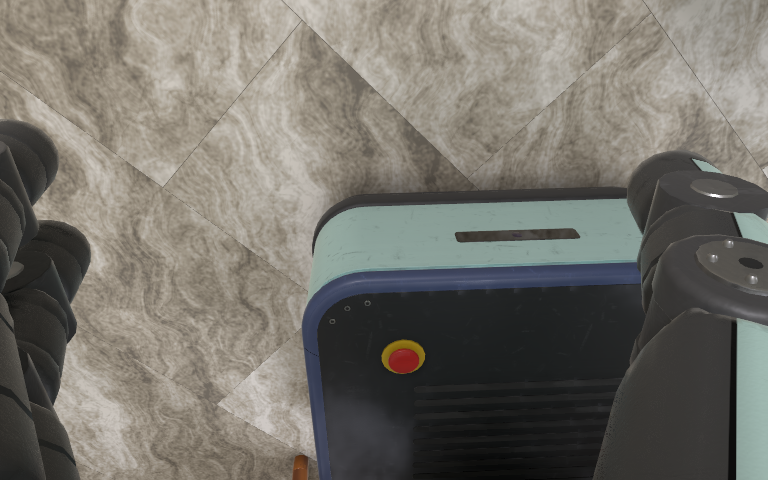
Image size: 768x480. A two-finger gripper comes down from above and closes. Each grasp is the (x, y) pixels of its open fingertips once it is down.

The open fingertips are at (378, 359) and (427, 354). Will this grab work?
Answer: Yes

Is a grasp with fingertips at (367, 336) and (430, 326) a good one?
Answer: No

